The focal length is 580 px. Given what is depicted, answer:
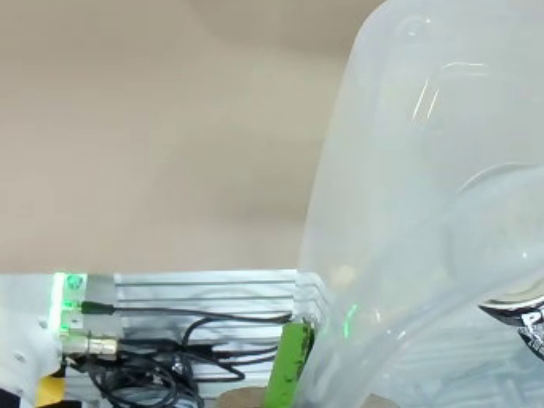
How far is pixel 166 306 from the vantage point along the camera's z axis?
64.1cm

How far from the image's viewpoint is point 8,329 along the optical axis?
1.519ft

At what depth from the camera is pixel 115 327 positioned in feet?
1.938

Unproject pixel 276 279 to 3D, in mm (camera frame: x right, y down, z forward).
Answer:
(5, 85, 649)

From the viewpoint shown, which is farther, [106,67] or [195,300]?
[195,300]

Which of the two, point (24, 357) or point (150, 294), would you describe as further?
point (150, 294)

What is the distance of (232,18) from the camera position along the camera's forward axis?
258 millimetres

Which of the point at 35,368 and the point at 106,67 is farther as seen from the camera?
the point at 35,368

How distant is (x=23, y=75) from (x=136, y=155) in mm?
77

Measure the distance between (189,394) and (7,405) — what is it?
36.9 centimetres

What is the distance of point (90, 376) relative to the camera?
2.363ft

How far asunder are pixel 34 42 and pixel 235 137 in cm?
11.7

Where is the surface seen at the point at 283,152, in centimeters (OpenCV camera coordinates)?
(0.6, -2.9, 32.2)

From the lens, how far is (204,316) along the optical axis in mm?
662

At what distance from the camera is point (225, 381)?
0.768 metres

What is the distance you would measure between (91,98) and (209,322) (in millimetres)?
441

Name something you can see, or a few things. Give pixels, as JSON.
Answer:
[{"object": "clear plastic tub", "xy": [488, 102]}]

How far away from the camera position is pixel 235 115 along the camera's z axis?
30.0cm
